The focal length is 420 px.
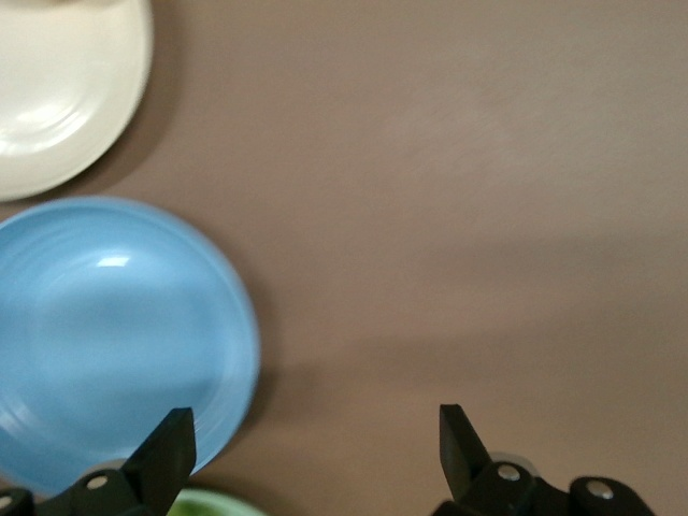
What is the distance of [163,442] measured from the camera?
0.405 feet

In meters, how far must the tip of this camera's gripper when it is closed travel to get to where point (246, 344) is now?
0.124

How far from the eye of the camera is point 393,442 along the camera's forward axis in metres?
0.309

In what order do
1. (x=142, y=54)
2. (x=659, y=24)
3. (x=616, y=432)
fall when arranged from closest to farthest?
(x=142, y=54), (x=659, y=24), (x=616, y=432)

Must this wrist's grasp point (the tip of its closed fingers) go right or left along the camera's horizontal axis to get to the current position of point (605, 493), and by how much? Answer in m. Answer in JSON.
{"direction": "right", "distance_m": 0.069}

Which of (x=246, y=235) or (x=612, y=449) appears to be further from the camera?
(x=612, y=449)

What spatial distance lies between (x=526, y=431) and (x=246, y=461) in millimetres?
211

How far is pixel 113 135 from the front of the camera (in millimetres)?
261

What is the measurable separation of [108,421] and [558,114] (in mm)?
382

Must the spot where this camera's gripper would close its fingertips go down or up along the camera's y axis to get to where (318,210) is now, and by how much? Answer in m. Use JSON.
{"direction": "up", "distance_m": 0.094}

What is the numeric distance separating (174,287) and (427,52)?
0.767ft

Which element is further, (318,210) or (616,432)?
(616,432)

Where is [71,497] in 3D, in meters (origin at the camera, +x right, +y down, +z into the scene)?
(-0.065, 0.056, 0.098)

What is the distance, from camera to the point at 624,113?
0.966 ft

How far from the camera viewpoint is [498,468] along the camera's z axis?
0.350ft

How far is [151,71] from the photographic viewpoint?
0.887ft

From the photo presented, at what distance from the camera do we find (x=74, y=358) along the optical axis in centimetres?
28.2

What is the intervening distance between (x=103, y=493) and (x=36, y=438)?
242 mm

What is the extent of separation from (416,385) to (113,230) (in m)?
0.233

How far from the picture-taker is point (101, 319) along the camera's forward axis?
280 millimetres

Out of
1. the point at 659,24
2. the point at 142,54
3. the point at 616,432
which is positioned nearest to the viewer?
the point at 142,54

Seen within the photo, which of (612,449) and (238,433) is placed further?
(612,449)

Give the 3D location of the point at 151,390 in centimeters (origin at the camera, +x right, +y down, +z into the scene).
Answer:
(-13.6, 9.1, 28.7)

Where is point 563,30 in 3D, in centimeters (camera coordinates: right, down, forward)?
(15.1, -15.9, 28.6)

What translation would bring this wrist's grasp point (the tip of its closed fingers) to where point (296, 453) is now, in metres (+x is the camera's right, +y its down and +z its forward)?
(-0.026, 0.083, 0.141)

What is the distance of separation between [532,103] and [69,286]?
340 mm

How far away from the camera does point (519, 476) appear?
101 millimetres
